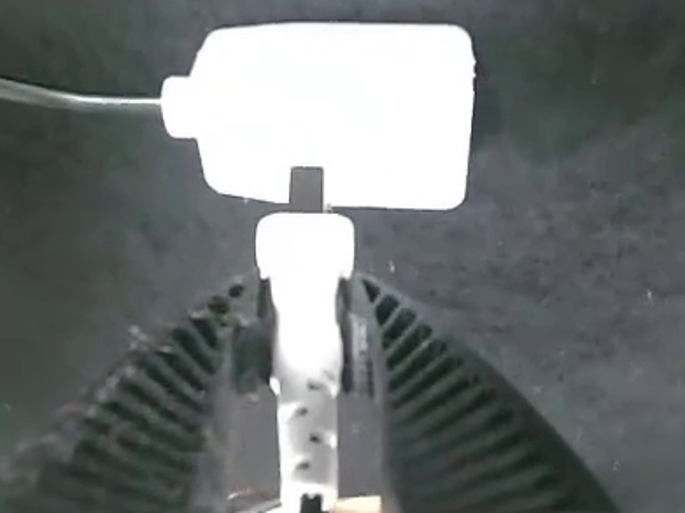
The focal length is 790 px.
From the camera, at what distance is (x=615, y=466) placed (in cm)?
23.7

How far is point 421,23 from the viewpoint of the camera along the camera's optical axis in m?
0.139

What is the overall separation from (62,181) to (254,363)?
74mm

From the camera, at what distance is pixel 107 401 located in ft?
0.331

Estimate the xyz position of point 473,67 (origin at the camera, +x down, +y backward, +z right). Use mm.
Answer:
(-35, -144, 24)

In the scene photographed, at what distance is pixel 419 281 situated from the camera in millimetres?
186

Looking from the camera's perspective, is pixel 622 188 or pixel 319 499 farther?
pixel 622 188

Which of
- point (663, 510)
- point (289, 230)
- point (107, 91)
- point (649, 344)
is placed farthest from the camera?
point (663, 510)

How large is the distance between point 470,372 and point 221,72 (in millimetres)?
67

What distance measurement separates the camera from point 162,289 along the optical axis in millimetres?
194

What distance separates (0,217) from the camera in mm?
180

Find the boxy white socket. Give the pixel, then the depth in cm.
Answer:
[340,107], 13.4 cm

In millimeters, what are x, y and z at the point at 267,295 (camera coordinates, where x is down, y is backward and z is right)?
(6, -130, -12)

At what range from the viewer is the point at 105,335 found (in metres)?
0.207

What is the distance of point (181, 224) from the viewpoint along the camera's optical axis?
0.178 meters

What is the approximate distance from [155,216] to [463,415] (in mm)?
99

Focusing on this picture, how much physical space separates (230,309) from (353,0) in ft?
0.190
